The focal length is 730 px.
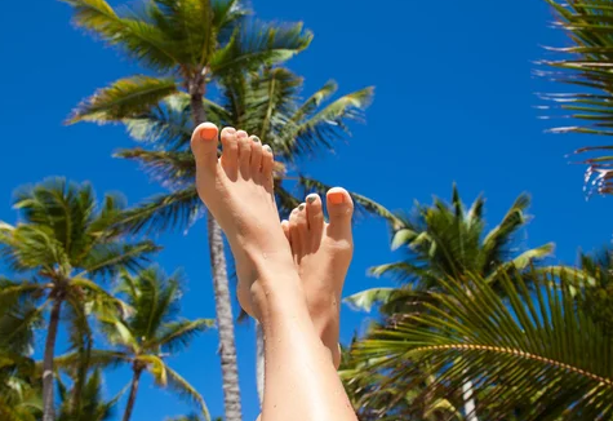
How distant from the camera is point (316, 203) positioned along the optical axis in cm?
277

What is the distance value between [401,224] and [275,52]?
14.9 feet

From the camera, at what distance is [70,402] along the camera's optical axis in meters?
18.5

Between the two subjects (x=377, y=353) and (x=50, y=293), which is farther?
(x=50, y=293)

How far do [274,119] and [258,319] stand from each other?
9335mm

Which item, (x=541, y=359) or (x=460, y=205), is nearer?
(x=541, y=359)

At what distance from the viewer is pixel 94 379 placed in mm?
18416

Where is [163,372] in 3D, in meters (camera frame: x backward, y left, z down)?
(-12.78, 2.52, 2.85)

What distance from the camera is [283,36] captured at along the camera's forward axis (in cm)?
1068

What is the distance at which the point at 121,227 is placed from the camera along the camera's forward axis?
10994mm

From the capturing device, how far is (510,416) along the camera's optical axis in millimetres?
3115

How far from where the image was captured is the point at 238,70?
1064 cm

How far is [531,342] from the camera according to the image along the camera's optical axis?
2773 millimetres

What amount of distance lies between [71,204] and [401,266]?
6.68m

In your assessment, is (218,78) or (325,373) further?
(218,78)

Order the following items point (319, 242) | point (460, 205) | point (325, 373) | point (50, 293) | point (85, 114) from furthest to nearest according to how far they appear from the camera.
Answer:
point (460, 205), point (50, 293), point (85, 114), point (319, 242), point (325, 373)

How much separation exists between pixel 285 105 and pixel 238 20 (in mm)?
1612

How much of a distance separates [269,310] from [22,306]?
38.6 feet

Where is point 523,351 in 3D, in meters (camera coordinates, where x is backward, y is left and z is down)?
(-2.79, -0.82, 0.54)

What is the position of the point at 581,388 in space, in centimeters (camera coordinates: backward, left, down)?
(-267, -100, 64)

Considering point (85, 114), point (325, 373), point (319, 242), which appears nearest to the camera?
point (325, 373)

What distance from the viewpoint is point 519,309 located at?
279cm

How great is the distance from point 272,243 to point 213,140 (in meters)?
0.50
